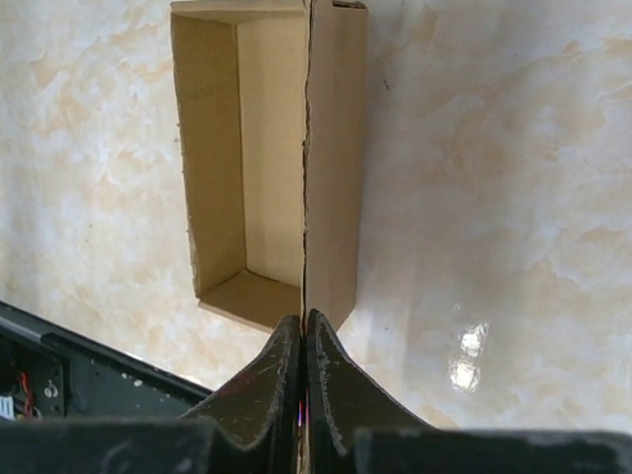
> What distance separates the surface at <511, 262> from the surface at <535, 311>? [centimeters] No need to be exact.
3 cm
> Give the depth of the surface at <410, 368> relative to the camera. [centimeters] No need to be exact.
32 cm
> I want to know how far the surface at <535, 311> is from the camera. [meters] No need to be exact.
0.28 m
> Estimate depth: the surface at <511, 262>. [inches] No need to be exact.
11 in
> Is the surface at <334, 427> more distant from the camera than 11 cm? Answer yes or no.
no
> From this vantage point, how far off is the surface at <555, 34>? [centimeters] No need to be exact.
25 cm
